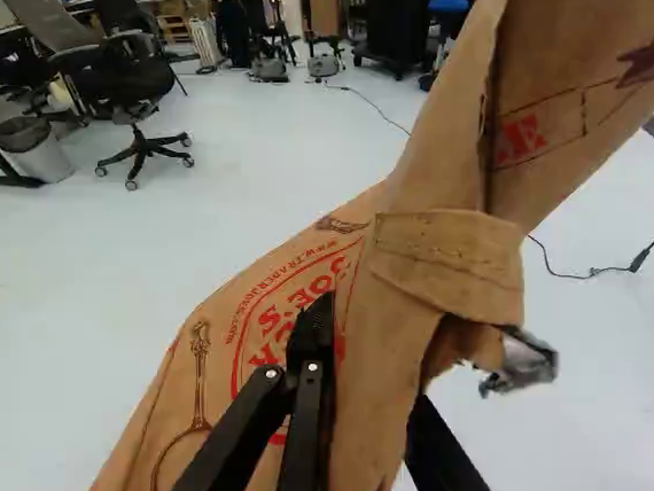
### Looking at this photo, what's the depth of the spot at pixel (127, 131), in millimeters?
Approx. 2668 mm.

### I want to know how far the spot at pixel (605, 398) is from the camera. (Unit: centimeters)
Approx. 82 cm.

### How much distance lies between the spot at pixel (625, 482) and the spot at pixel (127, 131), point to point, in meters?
Approx. 3.83 m.

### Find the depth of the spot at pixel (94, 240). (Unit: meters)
Approx. 1.56 m.

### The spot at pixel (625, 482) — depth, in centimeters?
Approx. 66 cm.

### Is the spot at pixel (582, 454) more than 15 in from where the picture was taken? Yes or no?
Yes.

